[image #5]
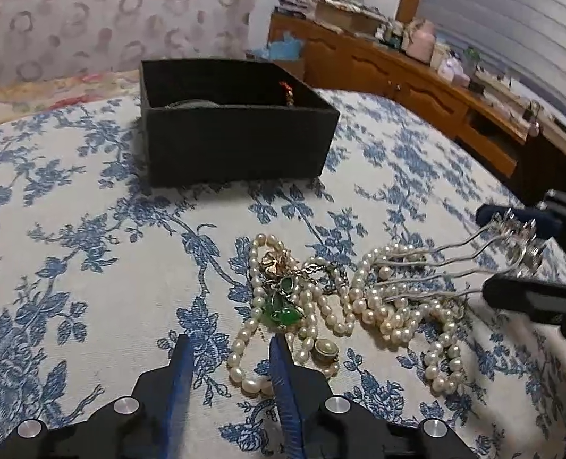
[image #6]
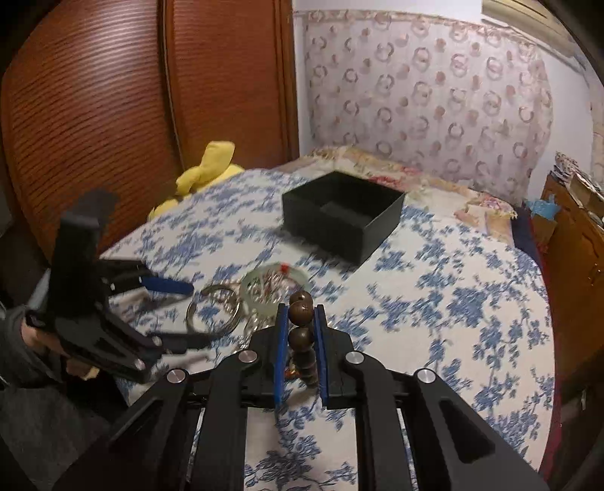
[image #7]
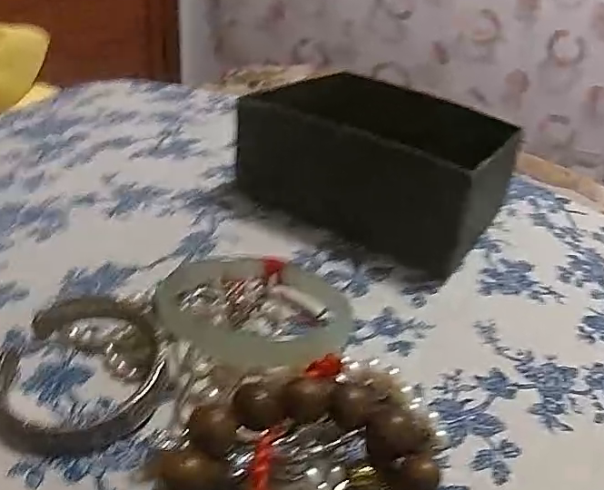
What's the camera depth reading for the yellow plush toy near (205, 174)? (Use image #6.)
0.671 meters.
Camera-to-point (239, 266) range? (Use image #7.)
0.230 meters.
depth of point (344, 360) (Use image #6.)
0.071 meters.
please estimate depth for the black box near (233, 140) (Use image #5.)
0.199 meters.
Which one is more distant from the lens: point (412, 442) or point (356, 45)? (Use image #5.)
Point (356, 45).
